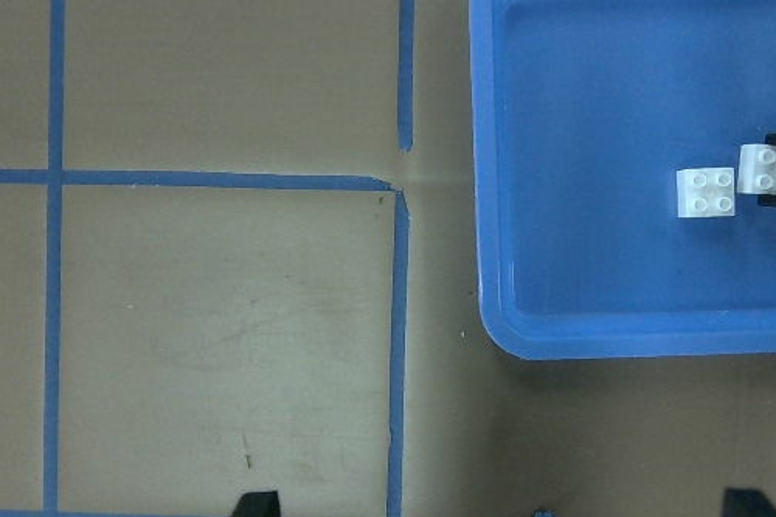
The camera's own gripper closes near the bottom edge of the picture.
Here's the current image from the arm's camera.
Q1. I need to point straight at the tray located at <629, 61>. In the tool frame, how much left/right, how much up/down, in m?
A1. right by 0.107 m; up by 0.140 m

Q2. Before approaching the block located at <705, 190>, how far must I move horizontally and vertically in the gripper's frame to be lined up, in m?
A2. right by 0.153 m; up by 0.054 m

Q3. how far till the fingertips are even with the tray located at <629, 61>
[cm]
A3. approx. 34.7 cm

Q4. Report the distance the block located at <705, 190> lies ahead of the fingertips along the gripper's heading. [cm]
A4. approx. 32.1 cm

